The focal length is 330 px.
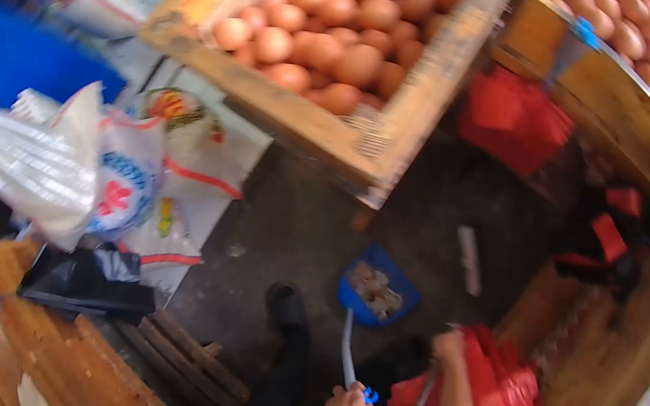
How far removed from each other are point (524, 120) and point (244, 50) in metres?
0.458

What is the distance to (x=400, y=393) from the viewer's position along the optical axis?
63.7 cm

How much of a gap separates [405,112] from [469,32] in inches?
4.39

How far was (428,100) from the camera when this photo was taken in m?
0.257

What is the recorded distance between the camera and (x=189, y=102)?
91.9 centimetres

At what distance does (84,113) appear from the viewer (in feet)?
2.122

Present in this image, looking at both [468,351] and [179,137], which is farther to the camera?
[179,137]

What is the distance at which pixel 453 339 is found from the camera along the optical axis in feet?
1.868

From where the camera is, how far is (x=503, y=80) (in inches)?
18.41

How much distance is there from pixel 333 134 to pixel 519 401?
1.764 feet

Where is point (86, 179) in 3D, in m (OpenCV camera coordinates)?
(-0.556, -0.056, 0.612)

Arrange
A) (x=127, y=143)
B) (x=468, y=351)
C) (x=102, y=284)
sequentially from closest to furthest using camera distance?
(x=468, y=351), (x=127, y=143), (x=102, y=284)

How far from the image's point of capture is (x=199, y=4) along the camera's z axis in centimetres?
32.4

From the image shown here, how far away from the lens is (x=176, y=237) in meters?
1.118

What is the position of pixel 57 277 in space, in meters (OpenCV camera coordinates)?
(-0.793, 0.223, 0.710)

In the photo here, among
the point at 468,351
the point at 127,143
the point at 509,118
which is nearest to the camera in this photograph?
the point at 509,118

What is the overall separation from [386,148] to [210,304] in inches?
49.02

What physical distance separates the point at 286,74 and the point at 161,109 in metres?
0.758

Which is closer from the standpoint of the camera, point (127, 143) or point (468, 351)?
point (468, 351)

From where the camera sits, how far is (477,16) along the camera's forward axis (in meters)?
0.250

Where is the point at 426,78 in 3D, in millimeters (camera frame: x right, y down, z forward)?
(86, -104, 250)

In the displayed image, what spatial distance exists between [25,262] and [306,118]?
3.215 ft
